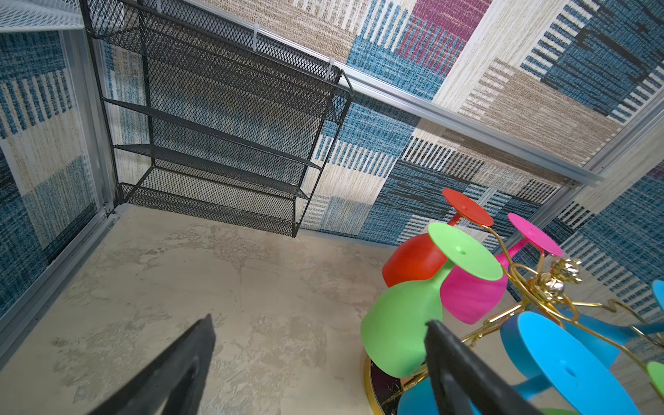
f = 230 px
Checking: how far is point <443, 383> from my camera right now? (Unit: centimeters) 8.7 cm
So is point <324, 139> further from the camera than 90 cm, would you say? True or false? false
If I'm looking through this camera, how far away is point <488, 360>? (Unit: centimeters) 52.9 cm
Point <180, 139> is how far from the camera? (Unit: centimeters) 47.9 cm
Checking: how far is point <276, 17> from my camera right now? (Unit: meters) 0.400 m
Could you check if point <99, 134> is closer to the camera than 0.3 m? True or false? false
